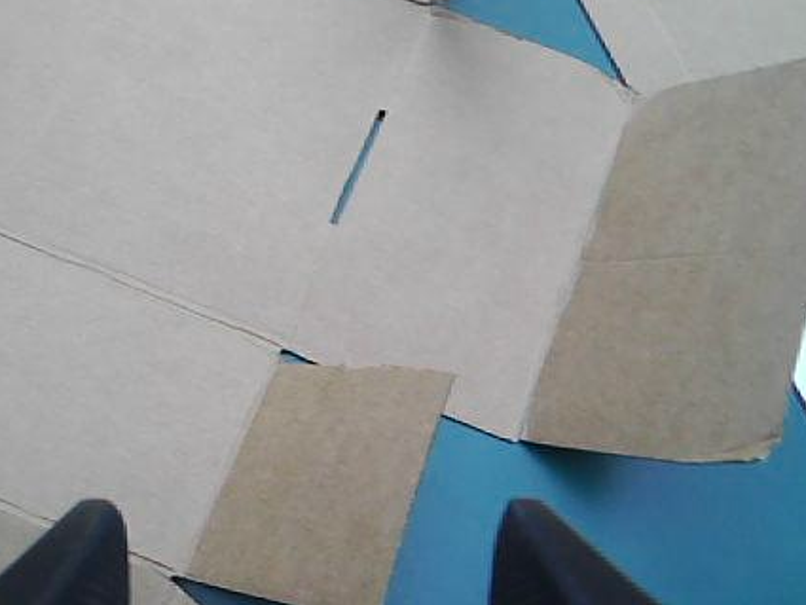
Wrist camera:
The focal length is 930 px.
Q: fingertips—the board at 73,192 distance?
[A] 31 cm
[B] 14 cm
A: [A] 31 cm
